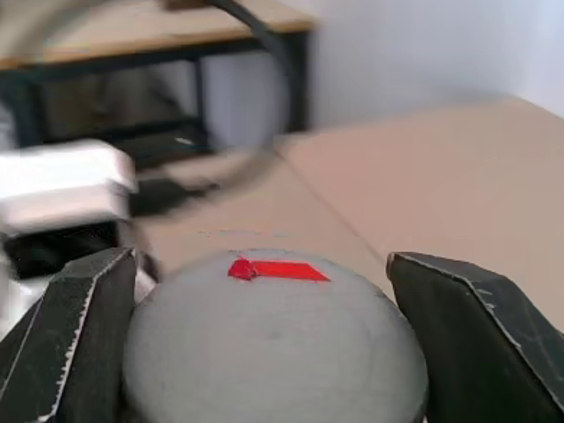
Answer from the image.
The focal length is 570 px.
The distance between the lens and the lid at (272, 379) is 8 cm.
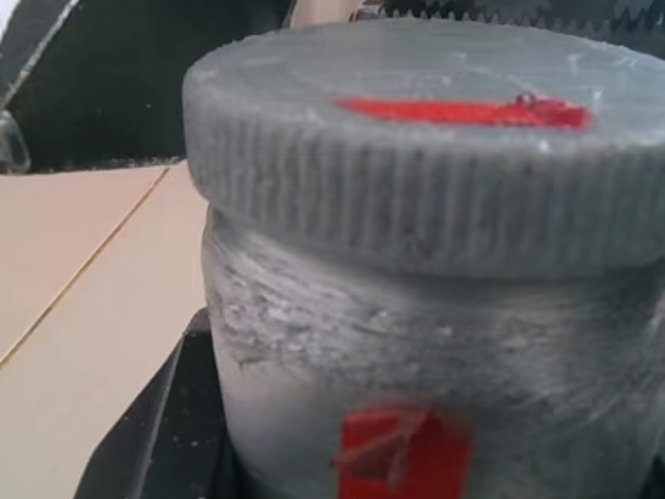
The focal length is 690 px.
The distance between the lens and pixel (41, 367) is 38 cm.
